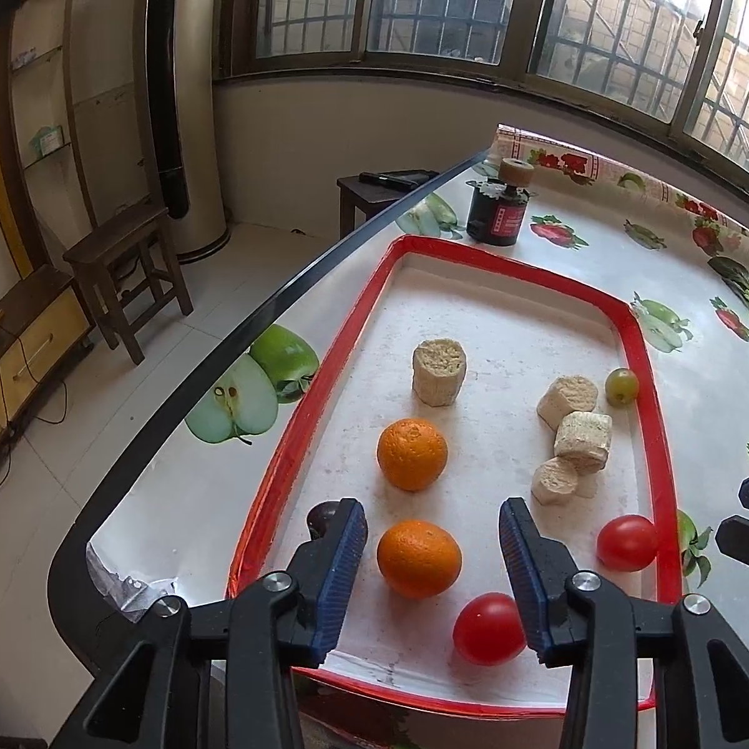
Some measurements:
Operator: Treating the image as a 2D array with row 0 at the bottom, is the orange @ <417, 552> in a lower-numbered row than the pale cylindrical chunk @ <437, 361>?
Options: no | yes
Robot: yes
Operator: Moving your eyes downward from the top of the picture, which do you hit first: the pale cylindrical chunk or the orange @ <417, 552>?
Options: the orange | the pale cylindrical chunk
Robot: the pale cylindrical chunk
